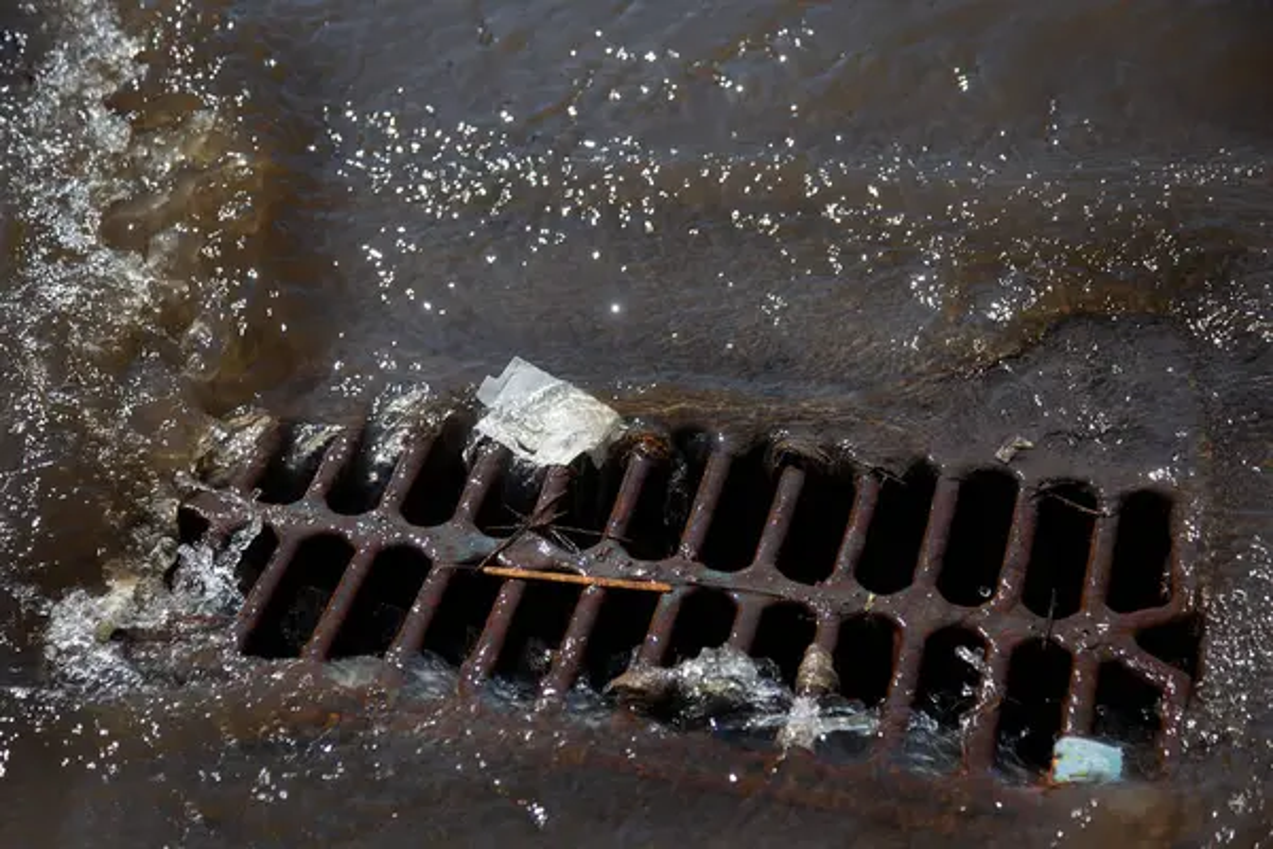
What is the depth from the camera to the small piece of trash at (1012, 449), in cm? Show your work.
Edges: (995, 459), (1028, 439)
True span across the line of sight ≈ 6.7 cm
Apparent span = sqrt((1028 - 995)^2 + (459 - 439)^2) = 39 px
Focal length ≈ 1400 px
Depth = focal length * true span / apparent span = 1400 * 6.7 / 39 = 240.5 cm
